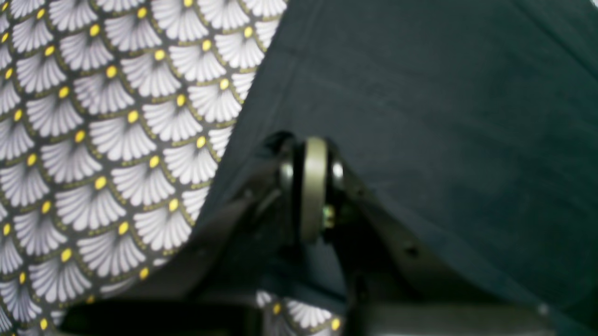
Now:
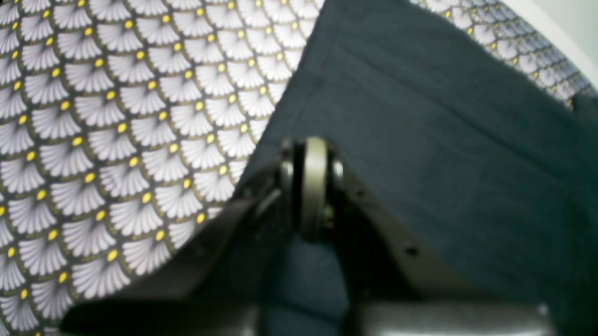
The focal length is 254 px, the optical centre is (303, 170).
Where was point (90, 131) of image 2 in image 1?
[76, 79]
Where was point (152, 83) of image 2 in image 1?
[142, 10]
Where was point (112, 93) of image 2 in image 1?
[96, 28]
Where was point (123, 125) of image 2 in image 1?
[113, 68]
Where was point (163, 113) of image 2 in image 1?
[158, 50]
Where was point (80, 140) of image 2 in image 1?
[66, 90]
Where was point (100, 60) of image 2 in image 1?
out of view
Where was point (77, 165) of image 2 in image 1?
[66, 118]
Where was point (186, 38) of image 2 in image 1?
out of view
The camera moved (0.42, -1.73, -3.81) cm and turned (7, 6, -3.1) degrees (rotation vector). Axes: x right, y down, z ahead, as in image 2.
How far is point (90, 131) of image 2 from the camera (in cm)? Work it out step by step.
In image 1: (76, 79)
Lens distortion: small
Corrected for the turn = (76, 79) rotated by (-7, -6, 3.1) degrees = (39, 92)
Parallax in x = 39 - 90 = -51 px
Pixels from centre = 39 - 303 = -264 px
Depth = (focal length · move right - pixels from centre · move ahead) / parallax = (254 · 0.42 - (-264) · (-3.81)) / (-51) = (106.68 - 1005.84) / (-51) = -899.16 / (-51) = 17.6 cm
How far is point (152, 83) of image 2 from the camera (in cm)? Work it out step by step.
In image 1: (142, 10)
Lens distortion: small
Corrected for the turn = (142, 10) rotated by (-7, -6, 3.1) degrees = (124, 32)
Parallax in y = 32 - 83 = -51 px
Pixels from centre = 32 - 170 = -138 px
Depth = (focal length · move down - pixels from centre · move ahead) / parallax = (254 · (-1.73) - (-138) · (-3.81)) / (-51) = (-439.42 - 525.78) / (-51) = -965.2 / (-51) = 18.9 cm
